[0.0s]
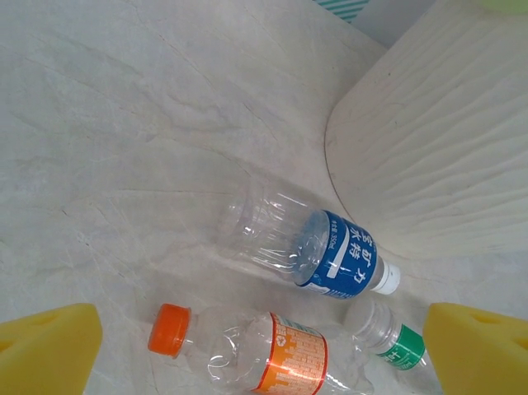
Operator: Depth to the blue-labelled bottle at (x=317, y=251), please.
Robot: 0.243 m
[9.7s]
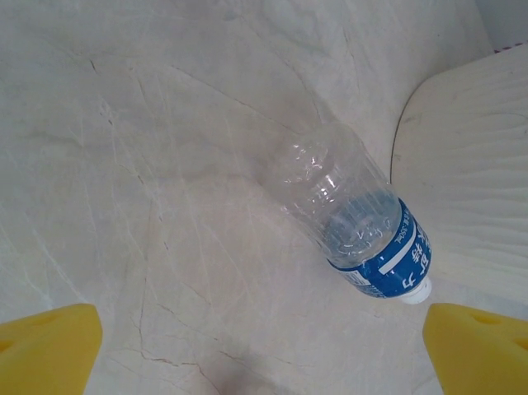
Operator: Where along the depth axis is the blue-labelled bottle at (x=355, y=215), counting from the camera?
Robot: 0.209 m
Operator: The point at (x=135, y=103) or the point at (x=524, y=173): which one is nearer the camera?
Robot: The point at (x=135, y=103)
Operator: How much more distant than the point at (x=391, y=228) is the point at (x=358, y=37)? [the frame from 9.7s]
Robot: 0.060 m
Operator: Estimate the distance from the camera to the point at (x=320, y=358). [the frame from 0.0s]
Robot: 0.211 m
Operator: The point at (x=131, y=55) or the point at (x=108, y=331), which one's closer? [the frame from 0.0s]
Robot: The point at (x=108, y=331)
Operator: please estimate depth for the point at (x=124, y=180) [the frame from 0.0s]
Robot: 0.253 m
